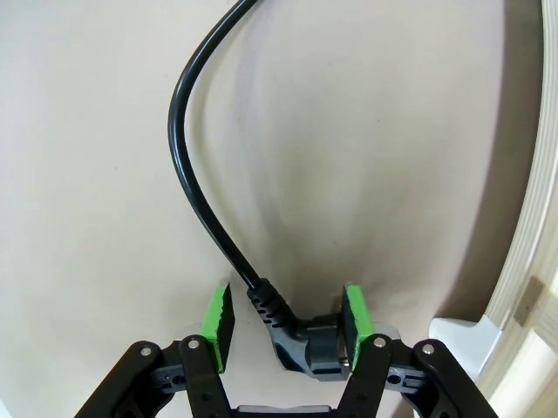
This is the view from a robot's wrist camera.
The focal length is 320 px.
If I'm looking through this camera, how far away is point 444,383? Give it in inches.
Roughly 3 inches.

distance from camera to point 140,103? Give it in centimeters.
It's about 14 centimeters away.

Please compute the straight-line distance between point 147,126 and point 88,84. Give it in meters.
About 0.04 meters, straight-line.

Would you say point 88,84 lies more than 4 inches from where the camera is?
yes

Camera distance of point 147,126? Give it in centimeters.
Around 14 centimeters.

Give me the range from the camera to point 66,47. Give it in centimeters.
Somewhere near 13 centimeters.

